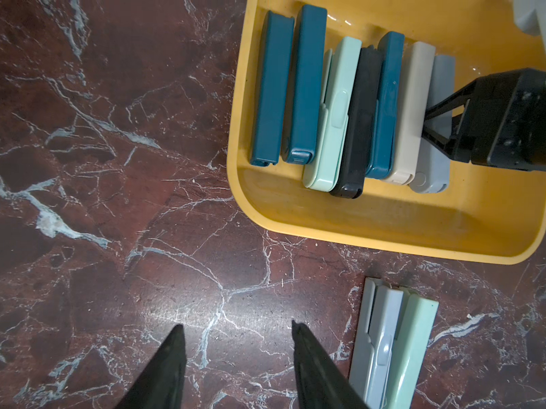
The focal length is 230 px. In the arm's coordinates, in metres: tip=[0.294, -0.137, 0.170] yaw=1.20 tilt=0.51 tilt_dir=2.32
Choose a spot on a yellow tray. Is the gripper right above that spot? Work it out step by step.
Yellow tray: at (484, 220)
Going straight down, the gripper lands at: (205, 251)
Offset right in the picture ≈ 0.347 m
Offset up in the picture ≈ 0.026 m
Picture right, in the arm's axes = (cos(yaw), sin(yaw)) = (cos(1.20), sin(1.20)) = (0.362, 0.932)
Picture up, in the arm's axes = (-sin(yaw), cos(yaw)) = (-0.932, 0.362)
Move = offset right * picture right + offset up * picture up = 0.347 * (0.362, 0.932) + 0.026 * (-0.932, 0.362) = (0.101, 0.333) m
Target = tip + move = (0.294, -0.137) + (0.101, 0.333) = (0.395, 0.196) m
Length of the move = sqrt(0.101^2 + 0.333^2) = 0.348 m
Lined up (within 0.02 m)? 0.348 >= 0.02, so no
